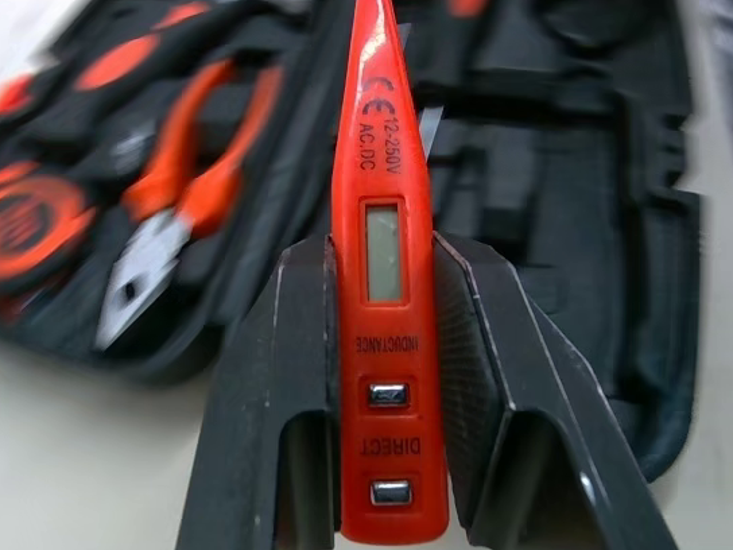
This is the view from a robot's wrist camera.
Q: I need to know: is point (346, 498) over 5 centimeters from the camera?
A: yes
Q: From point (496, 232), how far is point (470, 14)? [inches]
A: about 4.1 inches
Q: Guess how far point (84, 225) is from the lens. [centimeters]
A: about 19.7 centimeters
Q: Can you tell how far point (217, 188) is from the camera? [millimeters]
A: about 193 millimeters
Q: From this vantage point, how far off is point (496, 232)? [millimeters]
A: about 189 millimeters
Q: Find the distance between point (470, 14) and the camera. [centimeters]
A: about 22.8 centimeters
